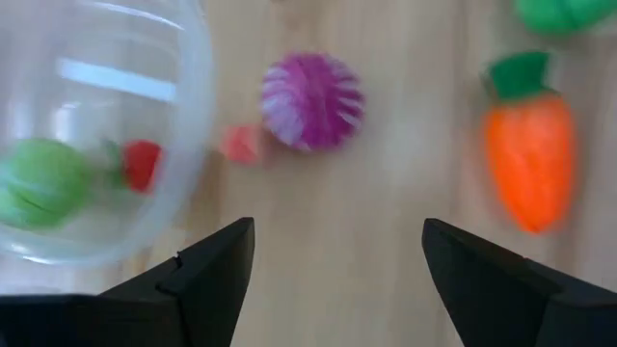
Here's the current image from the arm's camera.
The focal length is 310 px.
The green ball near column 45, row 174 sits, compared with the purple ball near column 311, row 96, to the left in the photo.
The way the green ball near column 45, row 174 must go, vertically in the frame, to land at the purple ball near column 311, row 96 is up.
